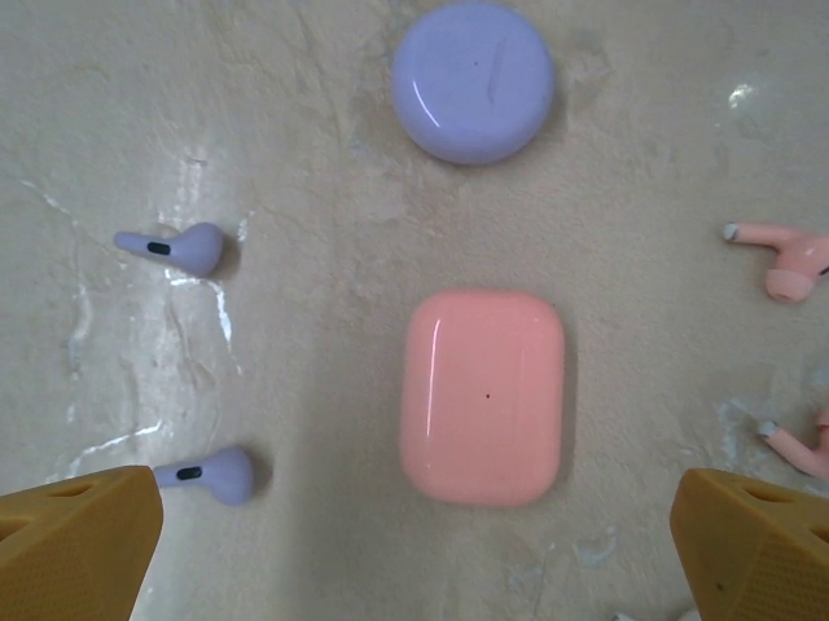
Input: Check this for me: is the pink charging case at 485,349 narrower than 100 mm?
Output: Yes.
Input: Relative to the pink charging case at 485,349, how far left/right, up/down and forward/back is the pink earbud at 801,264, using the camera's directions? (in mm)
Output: 100 right, 25 up, 17 forward
